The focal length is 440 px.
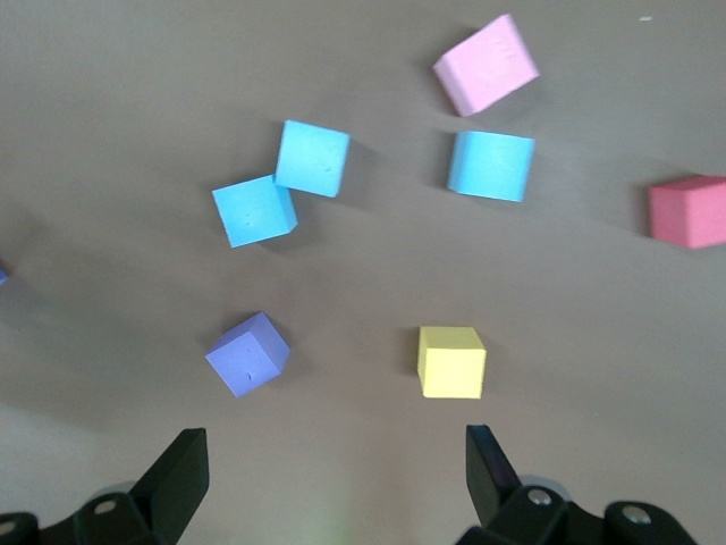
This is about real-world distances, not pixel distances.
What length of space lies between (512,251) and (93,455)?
1.968 ft

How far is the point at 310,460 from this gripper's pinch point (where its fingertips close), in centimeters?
45.8

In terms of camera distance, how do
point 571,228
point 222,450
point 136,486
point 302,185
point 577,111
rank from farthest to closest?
point 222,450 → point 571,228 → point 577,111 → point 302,185 → point 136,486

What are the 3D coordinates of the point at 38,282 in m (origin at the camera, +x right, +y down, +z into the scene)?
(-0.386, 0.009, 0.512)

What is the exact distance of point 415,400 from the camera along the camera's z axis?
1.808ft

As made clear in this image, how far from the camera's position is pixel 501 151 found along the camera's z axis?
41.5 centimetres

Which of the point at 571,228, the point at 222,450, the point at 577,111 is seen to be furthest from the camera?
the point at 222,450

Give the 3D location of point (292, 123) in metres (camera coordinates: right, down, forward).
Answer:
(-0.069, -0.141, 0.409)

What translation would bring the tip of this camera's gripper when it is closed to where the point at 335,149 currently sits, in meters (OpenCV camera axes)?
(-0.018, -0.178, 0.251)

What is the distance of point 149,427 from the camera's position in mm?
567

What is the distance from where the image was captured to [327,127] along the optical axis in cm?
46.5

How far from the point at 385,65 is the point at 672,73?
0.294 meters

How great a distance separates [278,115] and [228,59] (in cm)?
7.3

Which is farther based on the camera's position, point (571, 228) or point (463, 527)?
point (463, 527)

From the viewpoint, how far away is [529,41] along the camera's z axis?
44.0 cm

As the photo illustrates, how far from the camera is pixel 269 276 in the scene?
1.670ft

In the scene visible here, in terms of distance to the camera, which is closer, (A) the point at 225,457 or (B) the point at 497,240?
(B) the point at 497,240

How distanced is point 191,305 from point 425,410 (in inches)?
12.43

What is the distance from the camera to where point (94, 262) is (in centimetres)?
50.4

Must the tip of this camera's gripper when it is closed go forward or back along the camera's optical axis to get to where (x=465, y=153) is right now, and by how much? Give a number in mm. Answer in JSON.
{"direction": "forward", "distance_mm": 259}

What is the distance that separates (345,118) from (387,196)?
94 mm

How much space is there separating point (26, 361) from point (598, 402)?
718 mm

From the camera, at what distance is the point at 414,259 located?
1.647ft

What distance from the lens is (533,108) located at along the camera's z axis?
0.457 metres

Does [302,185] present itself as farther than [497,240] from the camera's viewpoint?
No

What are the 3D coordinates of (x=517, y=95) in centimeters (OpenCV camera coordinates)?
(15.8, -18.6, 45.4)

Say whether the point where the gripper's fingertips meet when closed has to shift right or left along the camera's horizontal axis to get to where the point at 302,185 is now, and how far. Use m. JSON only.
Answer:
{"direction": "left", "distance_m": 0.050}
